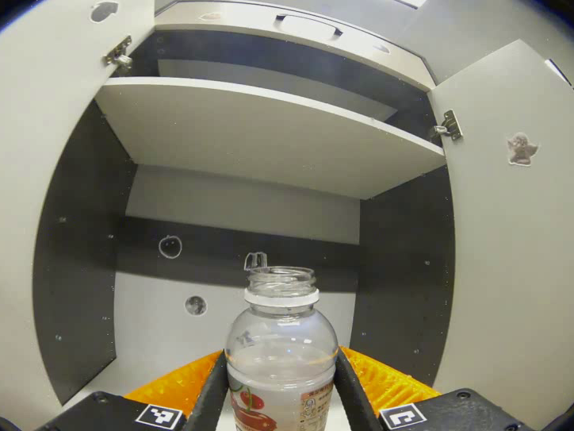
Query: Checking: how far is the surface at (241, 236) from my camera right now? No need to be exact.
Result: It's roughly 45 cm from the lens.
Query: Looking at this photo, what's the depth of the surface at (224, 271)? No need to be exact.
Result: I'd estimate 43 cm.
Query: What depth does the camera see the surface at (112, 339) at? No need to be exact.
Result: Its depth is about 33 cm.
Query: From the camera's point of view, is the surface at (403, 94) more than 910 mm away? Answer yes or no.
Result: No.
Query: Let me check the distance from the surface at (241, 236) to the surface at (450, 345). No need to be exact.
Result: About 39 cm, straight-line.
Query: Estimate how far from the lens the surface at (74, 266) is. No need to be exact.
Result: 22 cm or so.
